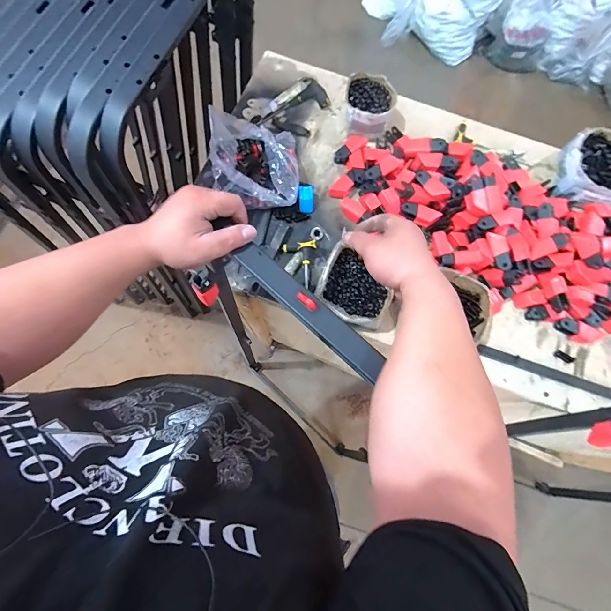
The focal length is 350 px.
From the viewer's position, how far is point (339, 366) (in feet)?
4.602

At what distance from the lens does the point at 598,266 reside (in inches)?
28.99

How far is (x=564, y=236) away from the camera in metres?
0.723

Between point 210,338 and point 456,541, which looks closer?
point 456,541

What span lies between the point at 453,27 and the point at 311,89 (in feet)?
5.323

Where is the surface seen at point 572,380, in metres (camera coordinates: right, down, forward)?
(0.552, 0.155, 0.723)

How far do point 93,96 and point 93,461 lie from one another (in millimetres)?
491

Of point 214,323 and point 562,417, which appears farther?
point 214,323

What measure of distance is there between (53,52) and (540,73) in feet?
8.700

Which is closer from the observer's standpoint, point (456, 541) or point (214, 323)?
point (456, 541)

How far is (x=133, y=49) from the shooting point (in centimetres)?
50.5

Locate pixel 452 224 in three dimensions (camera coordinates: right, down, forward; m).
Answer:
(0.324, -0.179, 0.770)

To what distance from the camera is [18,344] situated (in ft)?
1.209

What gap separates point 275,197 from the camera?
75.2 cm

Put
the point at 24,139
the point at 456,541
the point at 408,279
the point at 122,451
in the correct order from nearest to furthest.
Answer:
the point at 456,541
the point at 122,451
the point at 408,279
the point at 24,139

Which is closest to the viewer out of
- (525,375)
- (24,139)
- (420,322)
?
(420,322)

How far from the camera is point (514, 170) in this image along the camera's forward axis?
0.837 meters

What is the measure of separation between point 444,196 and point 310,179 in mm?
302

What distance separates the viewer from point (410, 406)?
298mm

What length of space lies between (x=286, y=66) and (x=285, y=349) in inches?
38.91

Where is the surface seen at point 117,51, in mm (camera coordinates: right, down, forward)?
(-270, -364, 503)

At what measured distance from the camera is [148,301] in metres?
1.483

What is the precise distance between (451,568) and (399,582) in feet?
0.111
